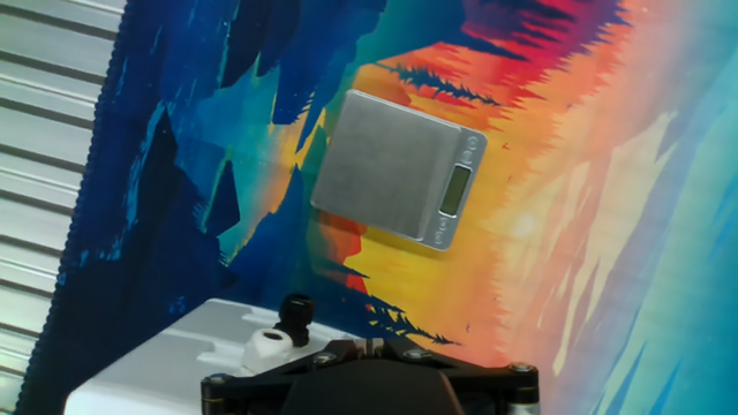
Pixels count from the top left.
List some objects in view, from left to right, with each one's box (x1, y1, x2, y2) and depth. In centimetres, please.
- white plastic box: [65, 300, 354, 415]; 27.4 cm
- silver digital scale: [311, 90, 487, 250]; 40.1 cm

